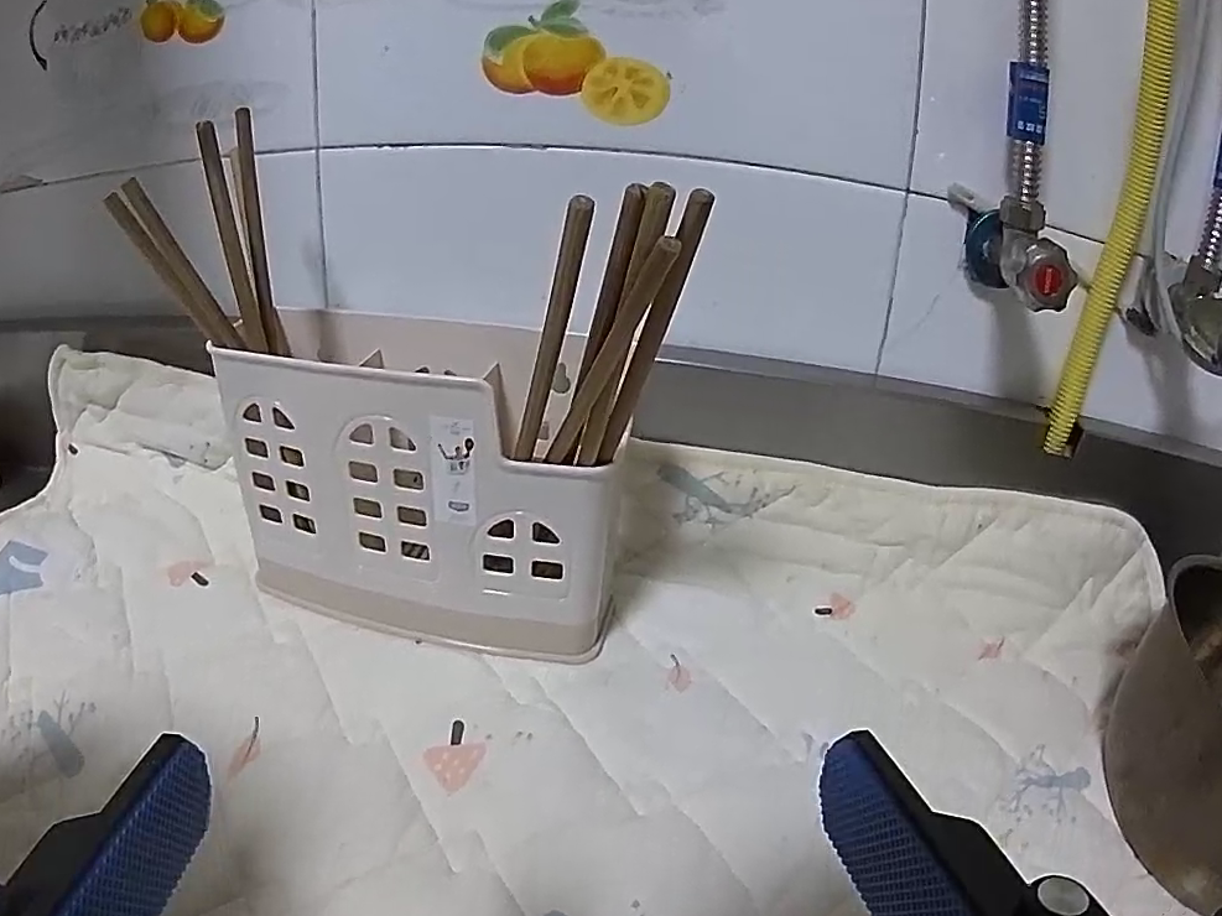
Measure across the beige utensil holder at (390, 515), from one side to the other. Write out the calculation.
Actual span ≈ 15.3 cm
Opposite edges: (395, 632), (424, 322)
Span in the image = √((424 - 395)² + (632 - 322)²) = 311 px
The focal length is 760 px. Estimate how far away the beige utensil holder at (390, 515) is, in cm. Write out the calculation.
Depth = focal length · actual span / span in the image = 760 · 15.3 / 311 = 37.4 cm
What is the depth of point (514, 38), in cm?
34.0
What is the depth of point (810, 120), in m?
0.330
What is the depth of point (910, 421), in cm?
37.8
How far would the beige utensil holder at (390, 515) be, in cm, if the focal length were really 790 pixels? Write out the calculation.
Depth = focal length · actual span / span in the image = 790 · 15.3 / 311 = 38.9 cm
